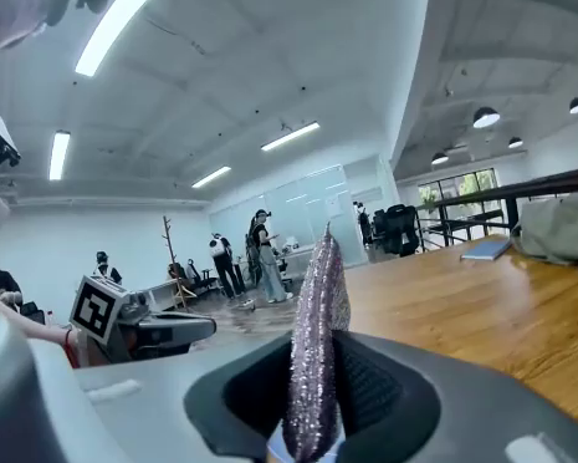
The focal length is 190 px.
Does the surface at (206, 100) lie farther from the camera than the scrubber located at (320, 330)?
yes
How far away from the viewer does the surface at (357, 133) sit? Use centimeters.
378.0 centimeters
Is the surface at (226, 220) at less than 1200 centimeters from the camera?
yes
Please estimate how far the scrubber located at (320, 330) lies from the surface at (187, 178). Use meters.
6.099 meters
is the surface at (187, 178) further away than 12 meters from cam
no
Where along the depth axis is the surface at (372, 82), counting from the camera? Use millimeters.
2683 millimeters
